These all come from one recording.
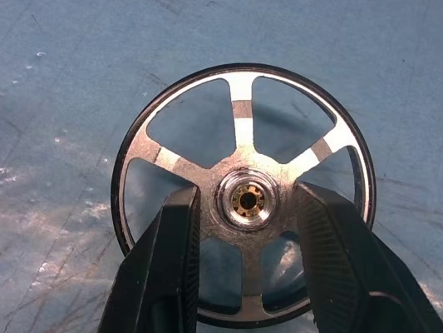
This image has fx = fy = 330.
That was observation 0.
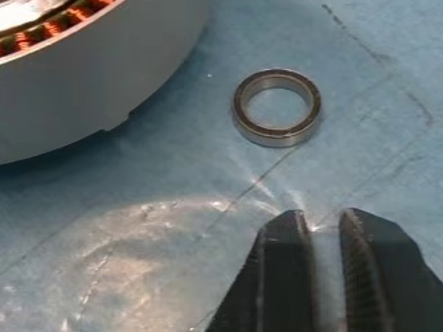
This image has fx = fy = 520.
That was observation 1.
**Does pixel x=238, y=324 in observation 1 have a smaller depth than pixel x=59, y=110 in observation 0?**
Yes.

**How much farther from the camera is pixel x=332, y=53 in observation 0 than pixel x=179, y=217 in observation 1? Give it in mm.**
48 mm.

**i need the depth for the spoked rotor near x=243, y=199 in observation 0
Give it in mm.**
100 mm.

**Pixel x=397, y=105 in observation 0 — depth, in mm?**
150 mm.

